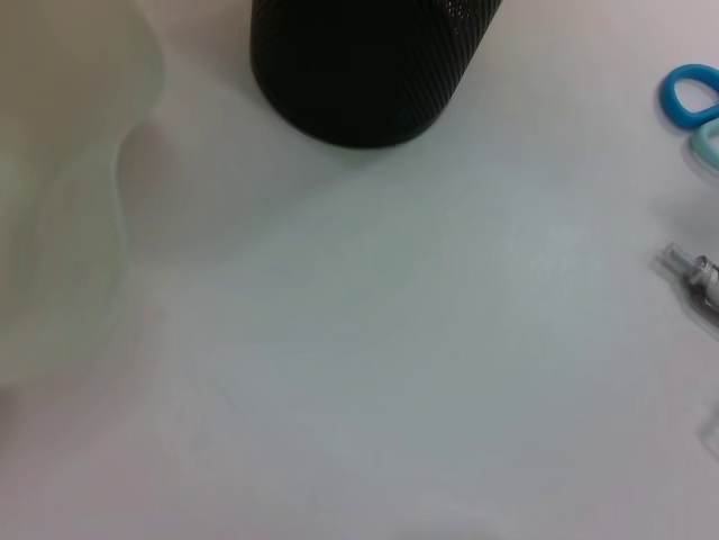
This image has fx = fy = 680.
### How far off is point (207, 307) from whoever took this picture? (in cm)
22.2cm

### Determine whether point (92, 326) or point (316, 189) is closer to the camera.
point (92, 326)

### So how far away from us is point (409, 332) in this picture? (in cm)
23.0cm

